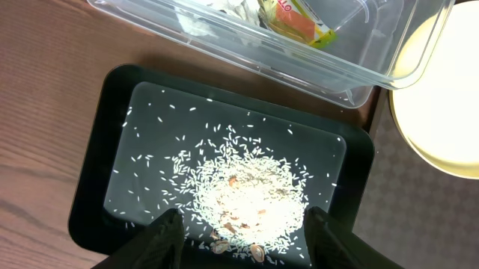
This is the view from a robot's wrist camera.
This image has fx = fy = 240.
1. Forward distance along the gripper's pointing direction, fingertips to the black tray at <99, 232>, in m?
0.117
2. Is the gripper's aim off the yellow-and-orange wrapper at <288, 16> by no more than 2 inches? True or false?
False
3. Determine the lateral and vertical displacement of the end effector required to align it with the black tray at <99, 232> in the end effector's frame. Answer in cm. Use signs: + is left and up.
[15.4, -13.8]
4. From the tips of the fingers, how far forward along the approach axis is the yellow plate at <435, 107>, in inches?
7.3
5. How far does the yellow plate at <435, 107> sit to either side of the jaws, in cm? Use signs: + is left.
-21.8
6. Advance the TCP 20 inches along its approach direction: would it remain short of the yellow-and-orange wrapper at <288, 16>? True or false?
False
